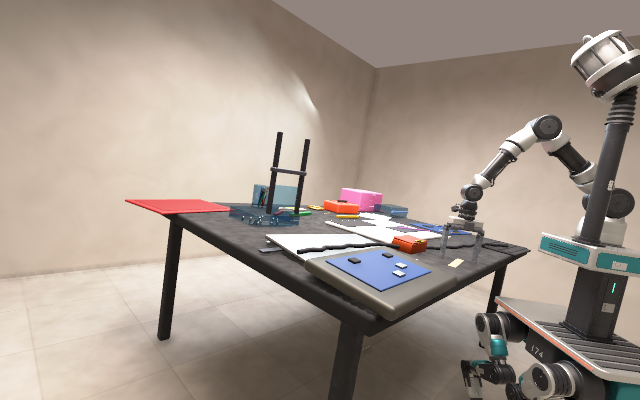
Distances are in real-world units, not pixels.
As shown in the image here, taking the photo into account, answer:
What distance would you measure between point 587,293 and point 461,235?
101.0cm

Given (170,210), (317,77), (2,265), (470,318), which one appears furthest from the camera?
(317,77)

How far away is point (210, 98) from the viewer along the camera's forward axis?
9.036 feet

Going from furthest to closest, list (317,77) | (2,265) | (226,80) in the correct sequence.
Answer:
(317,77), (226,80), (2,265)

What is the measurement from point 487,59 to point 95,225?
4.13m

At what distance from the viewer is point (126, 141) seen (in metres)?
2.35

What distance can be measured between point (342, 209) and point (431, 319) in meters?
1.17

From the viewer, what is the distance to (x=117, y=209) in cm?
238.8

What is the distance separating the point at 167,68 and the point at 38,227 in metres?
1.47

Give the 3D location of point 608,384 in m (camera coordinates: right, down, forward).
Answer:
(0.921, 0.589, 0.973)

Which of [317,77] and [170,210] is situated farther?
[317,77]

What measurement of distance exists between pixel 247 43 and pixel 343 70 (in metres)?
1.44

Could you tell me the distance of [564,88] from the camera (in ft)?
9.64

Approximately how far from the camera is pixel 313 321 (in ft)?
6.88

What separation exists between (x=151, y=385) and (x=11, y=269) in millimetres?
1520

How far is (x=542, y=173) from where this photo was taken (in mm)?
3031

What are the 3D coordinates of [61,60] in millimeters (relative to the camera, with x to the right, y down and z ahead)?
(-1695, -915, 1999)

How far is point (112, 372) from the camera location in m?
1.36

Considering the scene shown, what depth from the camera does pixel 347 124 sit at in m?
4.18

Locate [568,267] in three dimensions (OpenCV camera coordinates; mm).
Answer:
(2339, 635, 2870)

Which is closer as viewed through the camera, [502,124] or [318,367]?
[318,367]

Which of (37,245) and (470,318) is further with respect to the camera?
(470,318)

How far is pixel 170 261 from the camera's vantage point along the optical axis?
5.164ft
